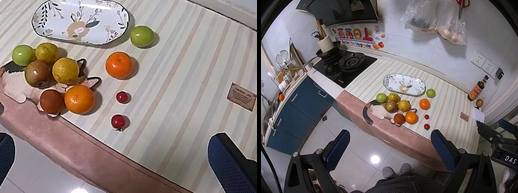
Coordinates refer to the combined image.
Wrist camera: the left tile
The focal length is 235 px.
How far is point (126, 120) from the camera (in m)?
0.500
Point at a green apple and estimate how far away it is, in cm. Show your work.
Position in the image: (142, 36)
Endpoints: (130, 36), (154, 36)
Apparent span = 154 - 130 = 24 px
Actual span ~ 5.9 cm
Distance from the camera = focal length * actual span / apparent span = 235 * 5.9 / 24 = 57.8 cm
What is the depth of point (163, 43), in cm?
59.3
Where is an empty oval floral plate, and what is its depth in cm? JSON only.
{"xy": [81, 21], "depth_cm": 64.6}
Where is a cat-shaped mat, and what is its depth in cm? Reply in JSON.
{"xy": [14, 89], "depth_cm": 56.2}
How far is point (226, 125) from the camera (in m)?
0.470
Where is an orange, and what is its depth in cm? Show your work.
Position in the image: (79, 99)
Endpoints: (64, 99), (94, 99)
Apparent span = 94 - 64 = 30 px
Actual span ~ 6.5 cm
Distance from the camera = focal length * actual span / apparent span = 235 * 6.5 / 30 = 50.9 cm
